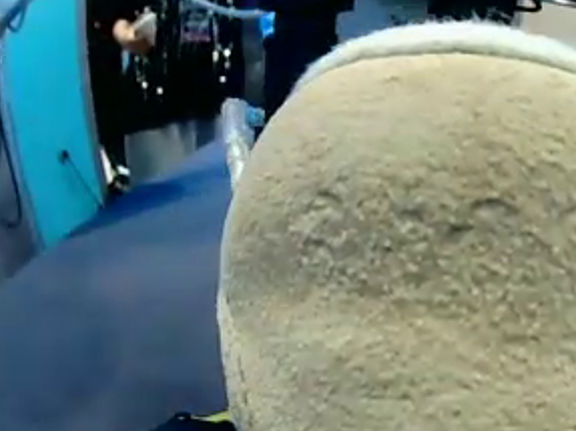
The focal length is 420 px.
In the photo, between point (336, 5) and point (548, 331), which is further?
point (336, 5)

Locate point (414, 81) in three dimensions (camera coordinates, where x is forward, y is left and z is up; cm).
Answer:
(5.2, -1.6, 1.8)

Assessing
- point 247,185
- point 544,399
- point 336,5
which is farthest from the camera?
point 336,5

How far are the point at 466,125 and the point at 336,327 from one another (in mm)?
31

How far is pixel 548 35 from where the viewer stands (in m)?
1.619

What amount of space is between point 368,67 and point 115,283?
0.275m

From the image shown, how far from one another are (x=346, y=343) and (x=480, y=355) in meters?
0.017

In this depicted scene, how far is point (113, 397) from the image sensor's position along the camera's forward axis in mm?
176

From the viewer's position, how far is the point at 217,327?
0.704 feet

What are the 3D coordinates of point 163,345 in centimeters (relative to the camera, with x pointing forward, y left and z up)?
(20.8, 6.9, -6.4)

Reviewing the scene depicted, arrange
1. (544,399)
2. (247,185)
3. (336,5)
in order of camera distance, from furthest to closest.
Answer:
1. (336,5)
2. (247,185)
3. (544,399)

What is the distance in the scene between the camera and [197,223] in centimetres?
36.1

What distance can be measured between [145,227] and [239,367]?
33.8cm

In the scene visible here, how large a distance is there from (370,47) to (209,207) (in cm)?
34.8

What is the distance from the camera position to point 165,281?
272 mm

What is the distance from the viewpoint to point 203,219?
36.6 centimetres

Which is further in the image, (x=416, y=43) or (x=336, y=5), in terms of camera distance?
(x=336, y=5)

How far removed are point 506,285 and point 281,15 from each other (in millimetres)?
115

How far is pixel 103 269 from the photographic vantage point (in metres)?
0.309

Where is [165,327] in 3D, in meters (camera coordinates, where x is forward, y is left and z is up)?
(0.223, 0.071, -0.058)

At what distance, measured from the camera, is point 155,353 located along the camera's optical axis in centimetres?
20.3

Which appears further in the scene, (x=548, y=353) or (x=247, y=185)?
(x=247, y=185)

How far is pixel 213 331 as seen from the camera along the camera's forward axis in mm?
212
